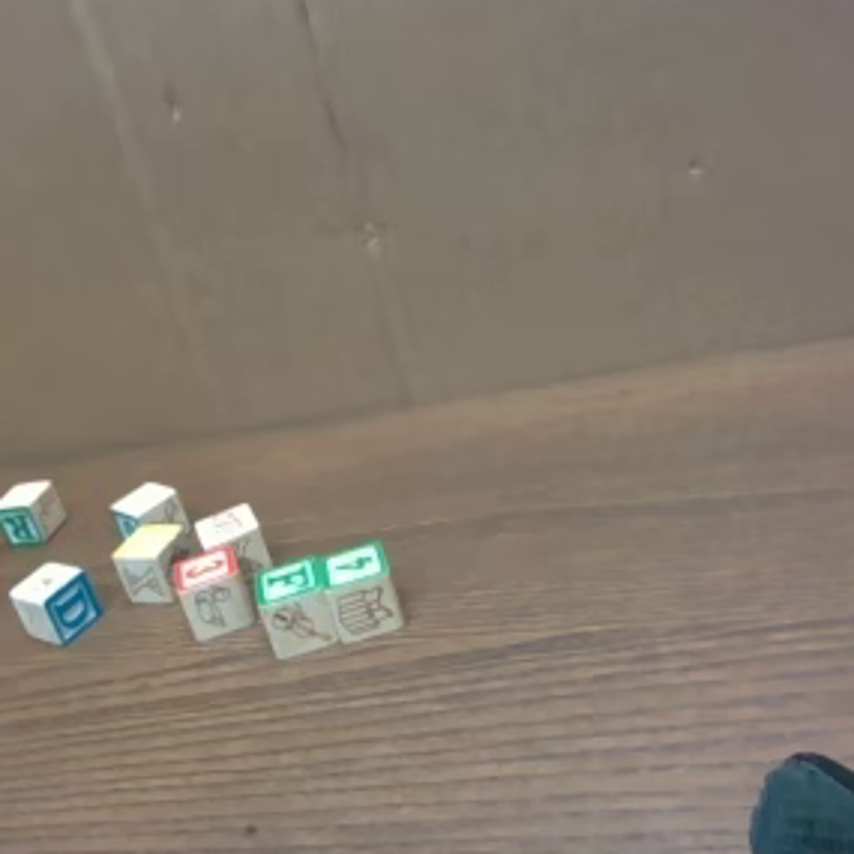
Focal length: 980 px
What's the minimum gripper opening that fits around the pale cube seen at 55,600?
4.0 cm
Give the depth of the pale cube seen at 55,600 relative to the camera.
50.3 cm
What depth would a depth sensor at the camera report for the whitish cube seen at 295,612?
43.3 cm
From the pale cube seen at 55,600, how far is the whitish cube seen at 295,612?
14.3 cm
